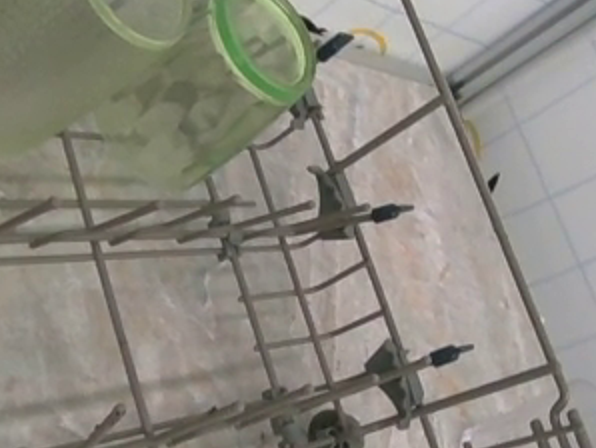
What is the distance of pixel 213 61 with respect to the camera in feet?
1.168

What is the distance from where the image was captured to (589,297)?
791 millimetres

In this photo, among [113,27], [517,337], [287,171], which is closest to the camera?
[113,27]

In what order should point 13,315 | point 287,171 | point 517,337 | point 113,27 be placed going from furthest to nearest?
point 517,337, point 287,171, point 13,315, point 113,27

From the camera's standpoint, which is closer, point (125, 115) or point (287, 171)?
point (125, 115)

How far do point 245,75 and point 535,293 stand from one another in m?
0.555

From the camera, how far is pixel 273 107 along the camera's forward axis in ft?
1.231

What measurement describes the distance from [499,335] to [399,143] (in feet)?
0.610

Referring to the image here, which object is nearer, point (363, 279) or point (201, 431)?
point (201, 431)

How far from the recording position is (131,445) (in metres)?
0.331

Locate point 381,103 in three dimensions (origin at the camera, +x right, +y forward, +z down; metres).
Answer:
(0.072, 0.713, -0.106)

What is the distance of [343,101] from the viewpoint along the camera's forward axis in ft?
2.202

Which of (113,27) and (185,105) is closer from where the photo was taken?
(113,27)

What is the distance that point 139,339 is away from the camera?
16.31 inches

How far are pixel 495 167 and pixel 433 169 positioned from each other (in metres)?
0.167

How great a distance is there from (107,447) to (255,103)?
17.5 cm

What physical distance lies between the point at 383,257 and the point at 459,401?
0.210m

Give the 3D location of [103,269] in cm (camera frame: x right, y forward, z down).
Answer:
(-9.7, 38.1, 2.2)

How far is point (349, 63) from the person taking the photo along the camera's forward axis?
707mm

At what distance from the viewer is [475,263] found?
2.309ft

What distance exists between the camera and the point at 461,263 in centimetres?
68.7

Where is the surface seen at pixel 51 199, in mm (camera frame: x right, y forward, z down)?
(-131, 408, -13)

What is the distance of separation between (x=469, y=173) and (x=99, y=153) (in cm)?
42.3
